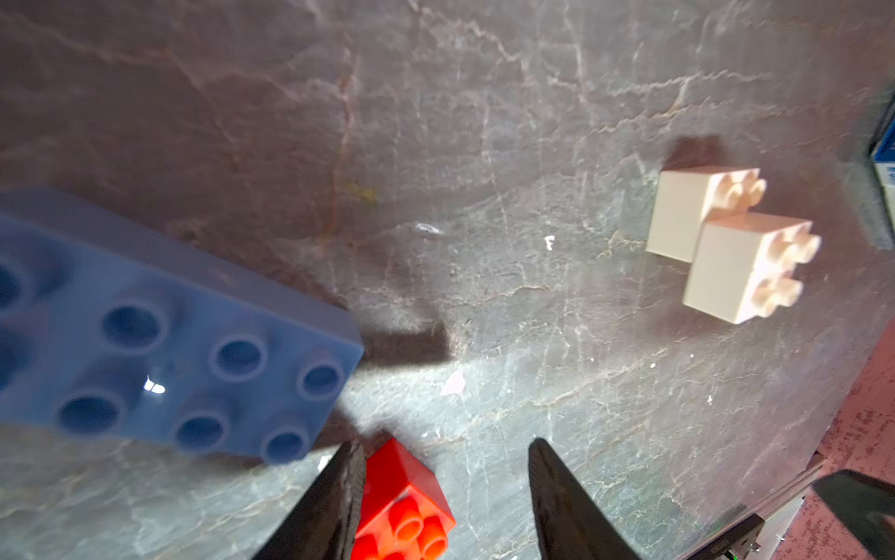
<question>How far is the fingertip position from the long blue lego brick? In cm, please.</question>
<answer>Around 7.6cm</answer>
